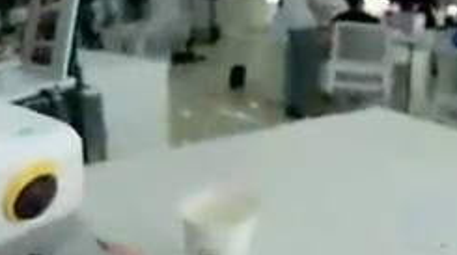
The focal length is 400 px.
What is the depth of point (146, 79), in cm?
211.2
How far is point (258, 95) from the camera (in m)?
4.511
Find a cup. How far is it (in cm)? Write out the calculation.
Position in the image: (226, 241)
Edge pixels: (181, 219), (251, 230)
Span in pixels = √((251 − 181)² + (230 − 219)²) = 71 px
Real span ≈ 6.2 cm
Distance = focal length × real span ÷ span in pixels = 400 × 6.2 ÷ 71 = 34.9 cm
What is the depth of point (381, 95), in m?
2.818
